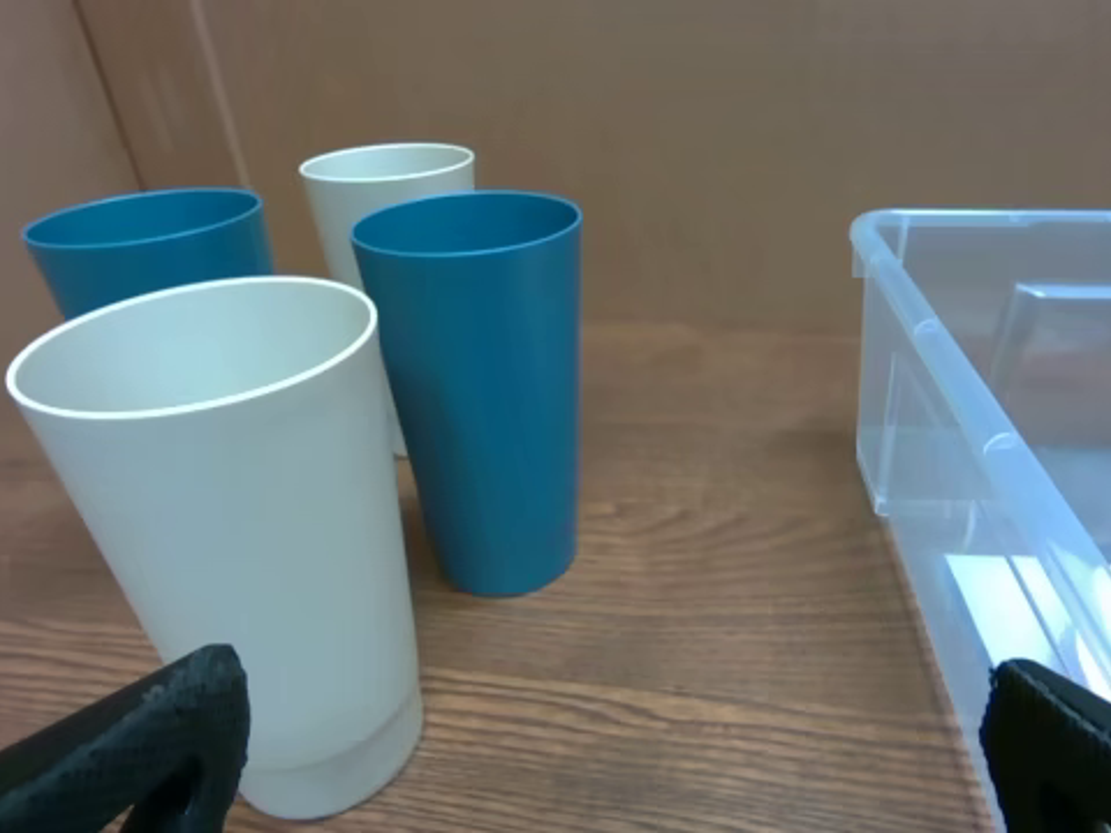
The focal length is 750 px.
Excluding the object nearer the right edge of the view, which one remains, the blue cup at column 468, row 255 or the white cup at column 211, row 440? the white cup
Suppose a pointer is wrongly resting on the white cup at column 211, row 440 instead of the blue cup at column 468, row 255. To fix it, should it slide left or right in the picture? right
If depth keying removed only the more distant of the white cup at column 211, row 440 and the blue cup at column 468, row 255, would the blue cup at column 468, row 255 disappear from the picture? yes
